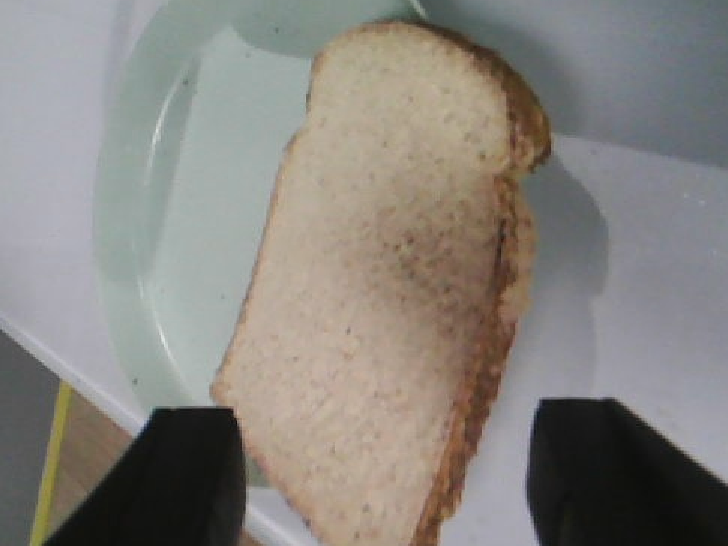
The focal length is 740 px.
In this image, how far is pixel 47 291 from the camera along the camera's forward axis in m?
0.386

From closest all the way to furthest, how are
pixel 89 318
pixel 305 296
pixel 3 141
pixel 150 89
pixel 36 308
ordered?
pixel 305 296, pixel 150 89, pixel 89 318, pixel 36 308, pixel 3 141

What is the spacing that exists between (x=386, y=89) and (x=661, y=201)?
0.255ft

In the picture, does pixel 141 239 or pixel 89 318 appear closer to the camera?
pixel 141 239

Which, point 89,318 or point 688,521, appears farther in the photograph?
point 89,318

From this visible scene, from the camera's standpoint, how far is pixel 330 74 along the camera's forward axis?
22.0 centimetres

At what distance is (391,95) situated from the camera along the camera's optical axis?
20.0 cm

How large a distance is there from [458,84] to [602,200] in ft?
0.166

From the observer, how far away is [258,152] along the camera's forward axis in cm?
27.7

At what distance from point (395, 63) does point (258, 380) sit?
0.106 m

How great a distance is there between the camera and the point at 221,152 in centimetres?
29.0

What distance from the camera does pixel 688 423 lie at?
18.2 centimetres

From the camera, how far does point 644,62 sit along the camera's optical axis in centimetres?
19.0

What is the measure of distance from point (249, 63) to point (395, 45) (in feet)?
0.321

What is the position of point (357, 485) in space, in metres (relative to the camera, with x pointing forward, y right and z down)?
(0.197, -0.002, 0.056)

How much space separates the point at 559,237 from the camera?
0.669 feet

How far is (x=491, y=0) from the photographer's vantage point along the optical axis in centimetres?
21.7

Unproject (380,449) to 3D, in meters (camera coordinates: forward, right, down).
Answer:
(0.193, 0.004, 0.046)

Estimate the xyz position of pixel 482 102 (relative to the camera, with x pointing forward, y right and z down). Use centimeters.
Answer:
(17.7, 2.8, -4.1)

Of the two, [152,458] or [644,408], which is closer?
[152,458]

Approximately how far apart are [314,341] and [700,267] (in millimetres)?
106

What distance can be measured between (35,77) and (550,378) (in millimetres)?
327

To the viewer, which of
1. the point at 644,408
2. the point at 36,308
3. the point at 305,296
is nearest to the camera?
the point at 644,408
